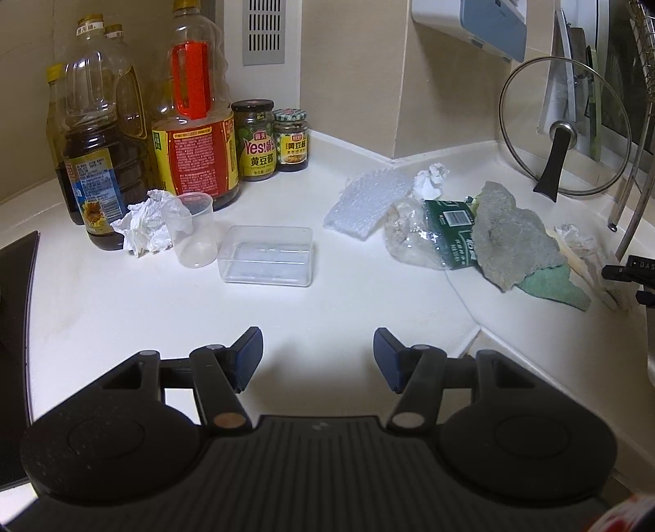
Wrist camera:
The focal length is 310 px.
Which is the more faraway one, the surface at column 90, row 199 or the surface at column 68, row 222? the surface at column 68, row 222
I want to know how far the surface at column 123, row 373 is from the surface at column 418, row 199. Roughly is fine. 35 cm
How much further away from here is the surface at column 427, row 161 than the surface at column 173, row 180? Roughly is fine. 10 cm
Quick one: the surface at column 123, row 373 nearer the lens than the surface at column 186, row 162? yep
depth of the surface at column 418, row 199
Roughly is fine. 36 cm
